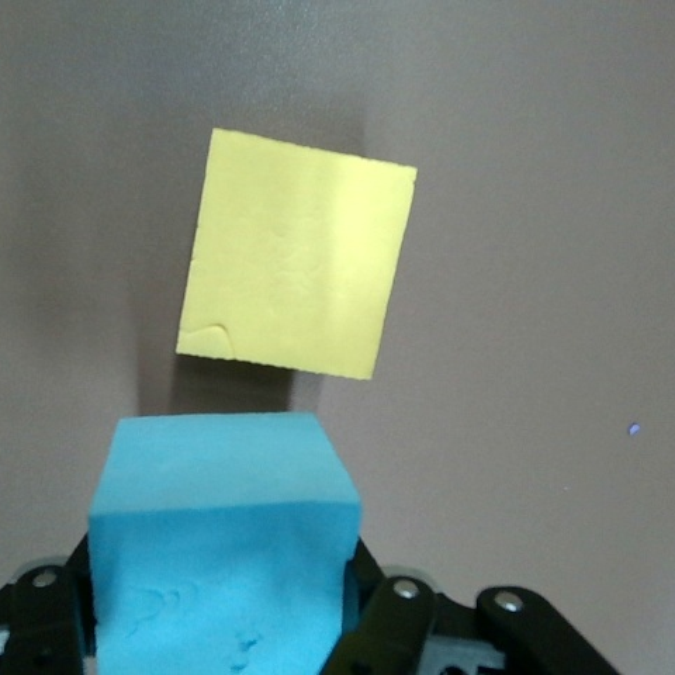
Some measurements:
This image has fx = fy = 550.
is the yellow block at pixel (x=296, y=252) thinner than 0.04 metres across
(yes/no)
No
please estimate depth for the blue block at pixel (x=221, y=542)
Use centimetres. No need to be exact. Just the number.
12
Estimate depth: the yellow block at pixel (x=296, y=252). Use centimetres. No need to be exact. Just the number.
16
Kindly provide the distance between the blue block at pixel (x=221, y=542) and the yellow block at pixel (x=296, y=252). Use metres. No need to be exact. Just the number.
0.08
